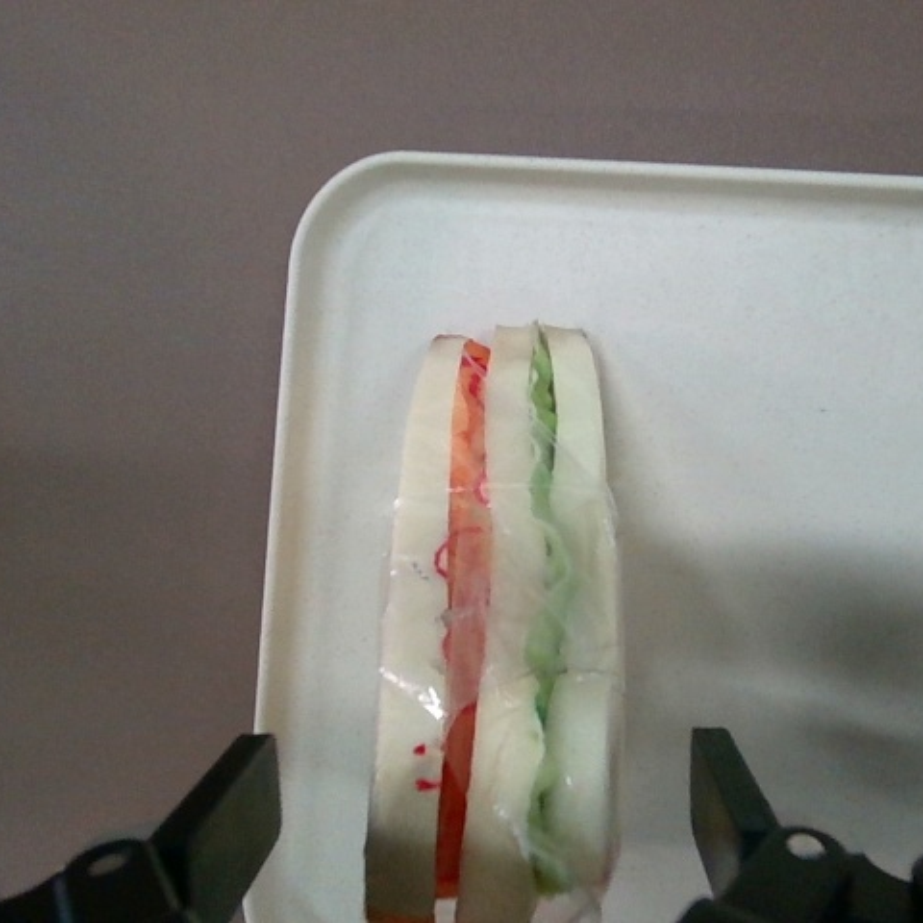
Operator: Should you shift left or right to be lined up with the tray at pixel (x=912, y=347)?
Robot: Right
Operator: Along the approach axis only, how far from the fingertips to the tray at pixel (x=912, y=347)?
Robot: Approx. 4.7 centimeters
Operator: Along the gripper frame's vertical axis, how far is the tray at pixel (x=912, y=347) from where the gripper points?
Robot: Up: 7.9 centimeters
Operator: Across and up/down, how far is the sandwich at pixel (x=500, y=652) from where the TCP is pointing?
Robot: Right: 0.5 centimeters; up: 2.0 centimeters
